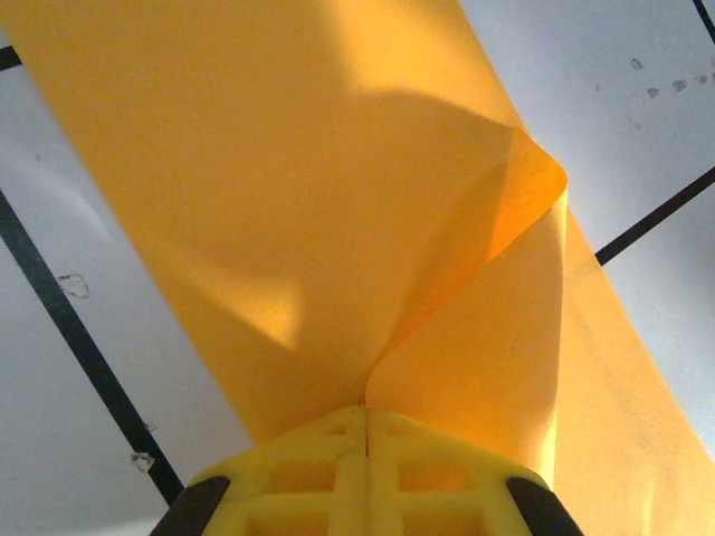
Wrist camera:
[request] Which is closer: the spot at (103, 126), the spot at (625, 321)?
[reply] The spot at (103, 126).
[request] Is the spot at (659, 504) more in the foreground than the spot at (249, 145)? Answer yes or no.
[reply] No.
[request] The spot at (232, 273) — depth? Round it.
[reply] 9 cm.
[request] distance from camera to the spot at (16, 153)? Round it.
[reply] 8 cm.
